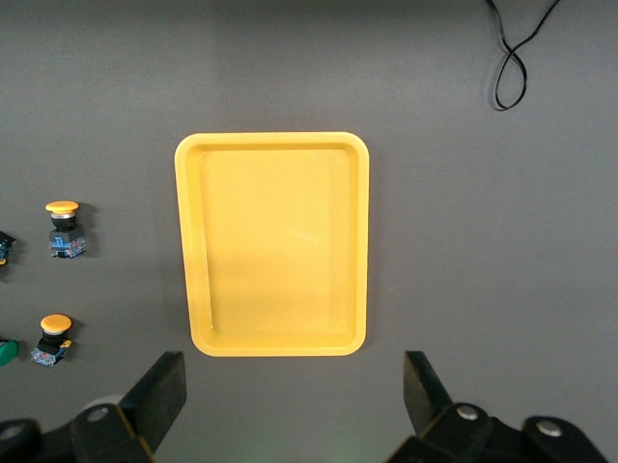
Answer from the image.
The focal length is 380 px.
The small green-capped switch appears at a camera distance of 0.584 m.
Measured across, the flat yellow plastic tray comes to 0.265 m.
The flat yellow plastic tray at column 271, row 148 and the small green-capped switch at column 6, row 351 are 0.527 m apart.
